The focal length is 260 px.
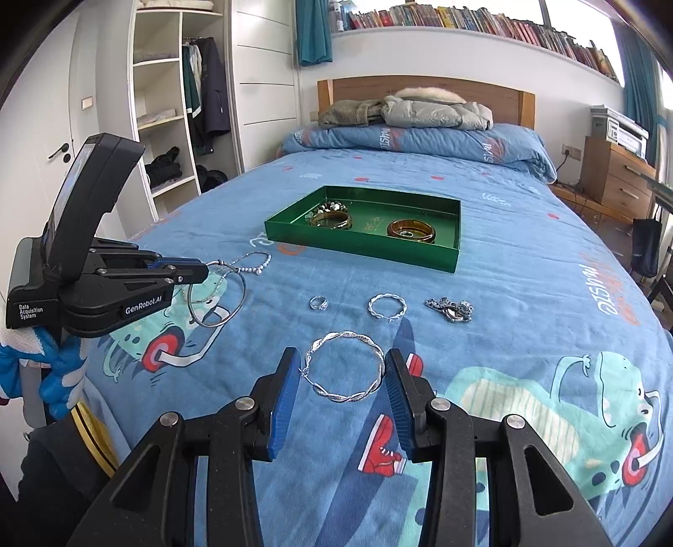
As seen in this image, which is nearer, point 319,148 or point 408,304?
point 408,304

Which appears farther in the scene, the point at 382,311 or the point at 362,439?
the point at 382,311

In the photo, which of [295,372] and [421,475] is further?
[421,475]

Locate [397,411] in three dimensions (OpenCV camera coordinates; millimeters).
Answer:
(20, 46, 87)

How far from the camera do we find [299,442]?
0.169 meters

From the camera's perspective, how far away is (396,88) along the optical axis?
4.476 feet

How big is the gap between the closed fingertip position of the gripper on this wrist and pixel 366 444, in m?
0.088

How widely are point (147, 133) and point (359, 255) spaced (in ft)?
5.345

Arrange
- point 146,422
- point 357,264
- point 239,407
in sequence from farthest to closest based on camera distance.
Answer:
point 357,264 → point 146,422 → point 239,407

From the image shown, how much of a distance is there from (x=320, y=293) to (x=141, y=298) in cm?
20.6

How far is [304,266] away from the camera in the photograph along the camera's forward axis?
34.7cm

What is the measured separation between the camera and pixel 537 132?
1.136 m

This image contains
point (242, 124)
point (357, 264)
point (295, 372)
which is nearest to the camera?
point (295, 372)

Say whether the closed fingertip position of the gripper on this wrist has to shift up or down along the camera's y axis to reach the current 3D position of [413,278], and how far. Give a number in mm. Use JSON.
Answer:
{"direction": "up", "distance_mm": 47}

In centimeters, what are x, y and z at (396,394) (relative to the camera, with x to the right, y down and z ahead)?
(2.0, 4.1, 9.1)

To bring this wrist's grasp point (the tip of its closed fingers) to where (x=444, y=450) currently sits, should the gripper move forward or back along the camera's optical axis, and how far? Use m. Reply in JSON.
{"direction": "back", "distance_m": 0.074}

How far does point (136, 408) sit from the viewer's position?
7.29 inches

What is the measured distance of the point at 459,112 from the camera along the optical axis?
1021 millimetres

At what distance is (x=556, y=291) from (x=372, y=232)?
0.303 m

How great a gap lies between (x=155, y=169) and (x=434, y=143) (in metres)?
1.476

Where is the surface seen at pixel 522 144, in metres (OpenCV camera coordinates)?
(0.918, -0.732, 0.940)

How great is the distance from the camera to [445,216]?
468 mm

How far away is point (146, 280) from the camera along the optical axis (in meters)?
0.131

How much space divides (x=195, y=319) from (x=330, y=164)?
846mm

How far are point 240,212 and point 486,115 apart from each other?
1.345m

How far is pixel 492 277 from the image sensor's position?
0.305 metres

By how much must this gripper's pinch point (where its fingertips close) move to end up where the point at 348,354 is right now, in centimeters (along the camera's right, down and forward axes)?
(0.4, 2.4, 10.0)
